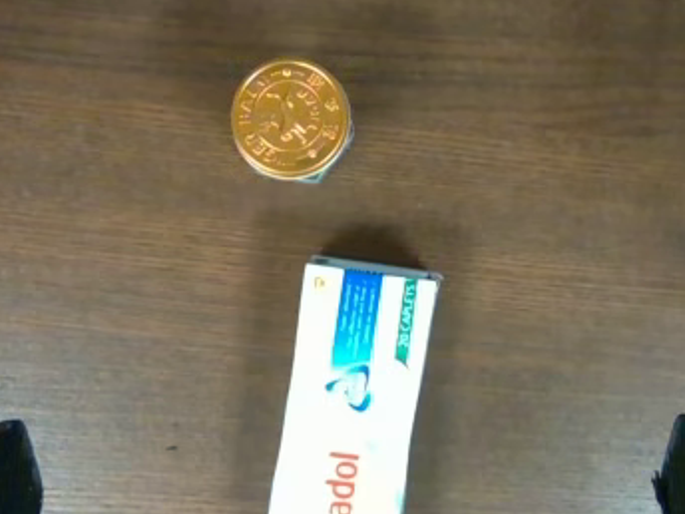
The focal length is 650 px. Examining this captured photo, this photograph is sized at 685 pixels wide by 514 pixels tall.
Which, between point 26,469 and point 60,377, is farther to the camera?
point 60,377

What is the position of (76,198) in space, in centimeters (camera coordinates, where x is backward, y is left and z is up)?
(-26.3, 10.8, 2.4)

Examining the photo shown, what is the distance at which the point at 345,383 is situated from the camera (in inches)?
9.18

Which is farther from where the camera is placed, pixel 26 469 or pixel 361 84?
pixel 361 84

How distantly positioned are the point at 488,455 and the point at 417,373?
6.4 cm

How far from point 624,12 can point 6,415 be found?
303mm

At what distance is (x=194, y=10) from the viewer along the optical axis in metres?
0.259

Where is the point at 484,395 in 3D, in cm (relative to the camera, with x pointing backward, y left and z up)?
(-26.9, -5.9, -5.7)

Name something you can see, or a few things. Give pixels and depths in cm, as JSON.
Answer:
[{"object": "gold-lidded small jar", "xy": [291, 118], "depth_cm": 21.2}, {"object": "white Panadol box", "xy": [355, 423], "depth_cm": 23.4}]

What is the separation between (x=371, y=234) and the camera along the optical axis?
265 mm

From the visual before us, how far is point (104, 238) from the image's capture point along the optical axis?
0.264 m

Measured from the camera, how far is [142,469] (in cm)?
27.0

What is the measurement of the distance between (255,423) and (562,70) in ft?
0.631

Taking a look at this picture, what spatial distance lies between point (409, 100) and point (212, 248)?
0.100 meters

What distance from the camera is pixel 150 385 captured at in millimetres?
268

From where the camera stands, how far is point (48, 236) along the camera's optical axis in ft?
0.866

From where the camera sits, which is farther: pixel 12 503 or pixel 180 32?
pixel 180 32

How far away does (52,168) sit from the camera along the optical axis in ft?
0.861
